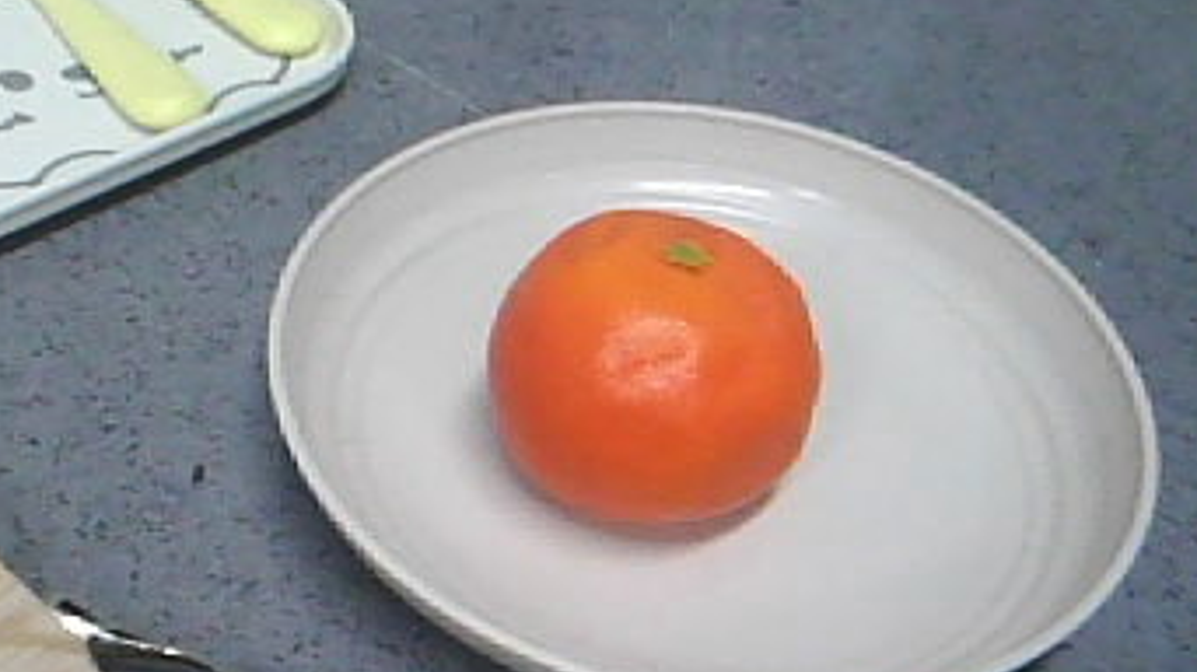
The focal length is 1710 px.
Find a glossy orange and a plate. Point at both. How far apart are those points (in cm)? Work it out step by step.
Glossy orange: pixel (652, 355), depth ≈ 34.8 cm
Plate: pixel (964, 509), depth ≈ 39.6 cm
Difference across the image ≈ 8.2 cm
Depth difference = 39.6 − 34.8 = 4.8 cm
Distance = √(difference across the image² + depth difference²) = √(8.2² + 4.8²) = 9.5 cm
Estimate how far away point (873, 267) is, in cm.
45.1
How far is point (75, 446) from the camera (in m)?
0.384
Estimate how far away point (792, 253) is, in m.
0.455
